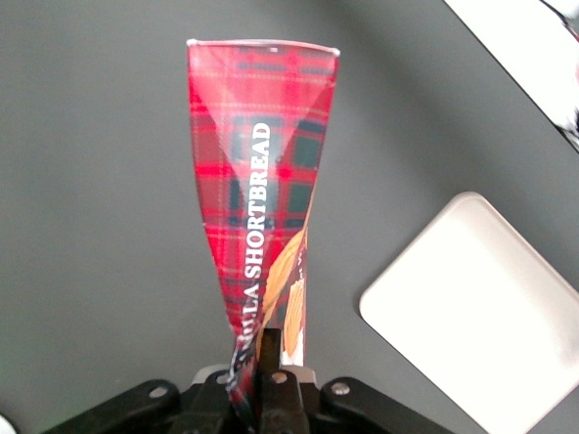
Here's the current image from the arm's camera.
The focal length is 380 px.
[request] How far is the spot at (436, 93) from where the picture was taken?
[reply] 22.6 inches
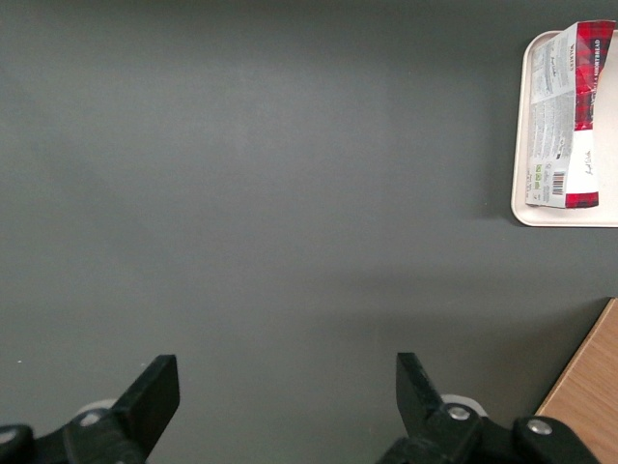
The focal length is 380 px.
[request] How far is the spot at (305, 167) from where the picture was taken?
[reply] 21.9 inches
